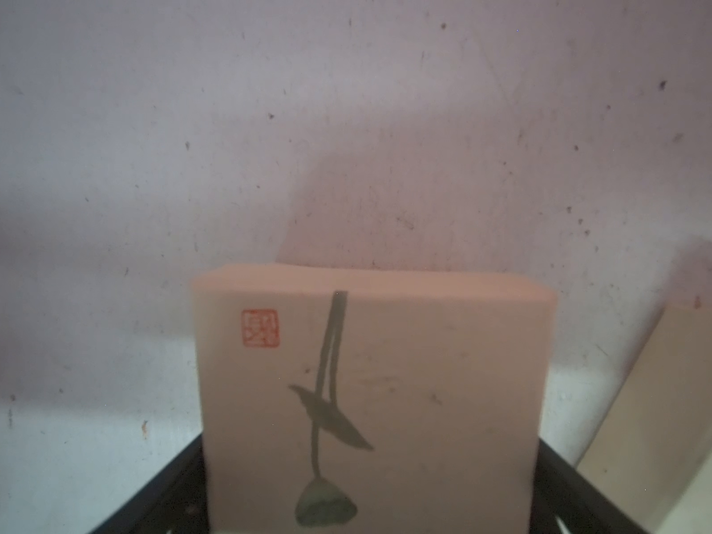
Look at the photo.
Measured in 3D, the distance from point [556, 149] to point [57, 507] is 283 mm.
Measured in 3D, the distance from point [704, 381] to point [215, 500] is 149 mm.
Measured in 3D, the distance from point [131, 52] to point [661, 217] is 214 mm.
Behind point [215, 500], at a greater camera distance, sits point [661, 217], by 31 mm.
